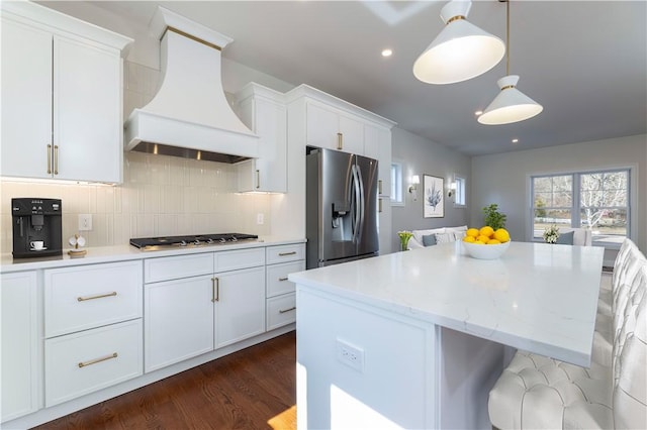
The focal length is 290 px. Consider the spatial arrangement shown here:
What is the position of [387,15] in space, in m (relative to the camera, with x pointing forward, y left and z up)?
(2.23, -0.50, 1.56)

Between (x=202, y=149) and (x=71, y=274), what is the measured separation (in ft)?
3.80

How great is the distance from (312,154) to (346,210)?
0.66 meters

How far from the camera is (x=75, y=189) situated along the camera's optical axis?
2062mm

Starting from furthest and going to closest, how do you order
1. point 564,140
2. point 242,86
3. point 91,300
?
1. point 564,140
2. point 242,86
3. point 91,300

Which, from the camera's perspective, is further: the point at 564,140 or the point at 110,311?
the point at 564,140

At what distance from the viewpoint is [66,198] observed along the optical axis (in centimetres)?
202

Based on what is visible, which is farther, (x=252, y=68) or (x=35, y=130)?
(x=252, y=68)

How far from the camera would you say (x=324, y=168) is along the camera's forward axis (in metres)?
2.78

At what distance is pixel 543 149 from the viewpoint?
662 centimetres

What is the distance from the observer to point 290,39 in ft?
8.38

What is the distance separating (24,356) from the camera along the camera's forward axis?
150 cm

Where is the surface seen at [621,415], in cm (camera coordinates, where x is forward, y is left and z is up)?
(68, -71, -48)

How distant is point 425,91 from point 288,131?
6.23 feet

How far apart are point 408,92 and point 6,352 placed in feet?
13.6

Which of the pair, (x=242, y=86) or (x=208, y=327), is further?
(x=242, y=86)

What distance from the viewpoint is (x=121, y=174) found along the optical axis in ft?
6.53

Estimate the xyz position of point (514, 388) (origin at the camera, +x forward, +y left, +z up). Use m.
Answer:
(0.93, -0.62, -0.57)

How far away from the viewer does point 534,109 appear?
190 centimetres

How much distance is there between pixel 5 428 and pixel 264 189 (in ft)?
7.22

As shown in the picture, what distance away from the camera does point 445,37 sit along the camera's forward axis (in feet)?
4.09

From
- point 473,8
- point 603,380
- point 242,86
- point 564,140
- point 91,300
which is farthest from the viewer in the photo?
point 564,140

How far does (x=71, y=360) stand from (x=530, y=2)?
3.82m
